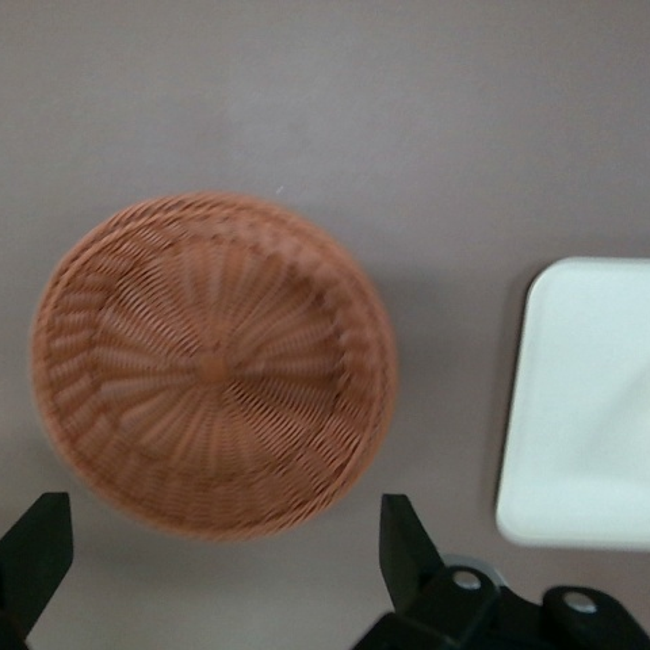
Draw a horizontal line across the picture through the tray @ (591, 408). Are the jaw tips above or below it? Below.
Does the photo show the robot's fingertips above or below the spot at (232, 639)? Above.
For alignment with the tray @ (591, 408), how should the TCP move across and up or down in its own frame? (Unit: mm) 299 millimetres to the right / 64 millimetres down.
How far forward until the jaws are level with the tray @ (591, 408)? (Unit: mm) Around 291 millimetres.
